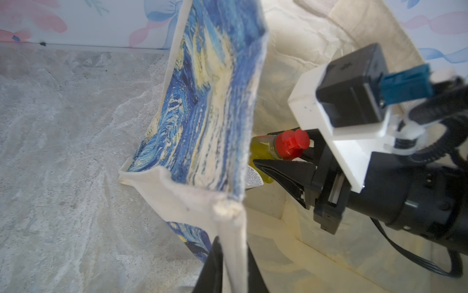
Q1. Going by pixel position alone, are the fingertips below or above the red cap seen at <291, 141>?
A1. Below.

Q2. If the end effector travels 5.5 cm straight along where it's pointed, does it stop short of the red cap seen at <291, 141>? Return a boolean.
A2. True

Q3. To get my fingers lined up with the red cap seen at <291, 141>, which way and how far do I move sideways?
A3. Right 2.6 in.

